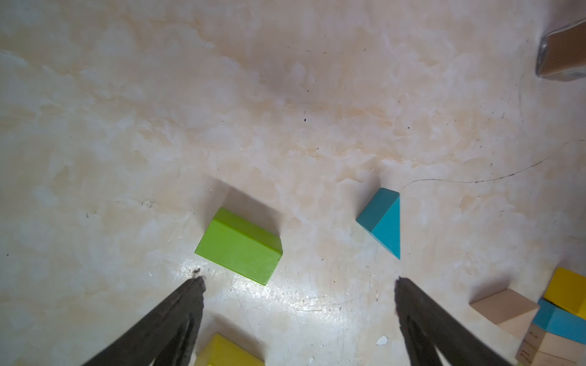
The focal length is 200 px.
Does pushing the gripper 100 mm ahead make its fingertips undershoot the green brick at pixel <236, 244>?
(1) Yes
(2) No
2
I need the gripper to get away from the yellow wooden cube at pixel <220, 353>. In the image, should it go down or up?
(1) up
(2) down
1
gripper left of the yellow wooden cube at pixel <220, 353>?
(1) Yes
(2) No
2
Picture-wise, is the yellow wooden cube at pixel <220, 353> up or down from the green brick at pixel <236, 244>?
(1) up
(2) down
2
would moving the gripper left put more distance between it and the green brick at pixel <236, 244>?
(1) Yes
(2) No
2
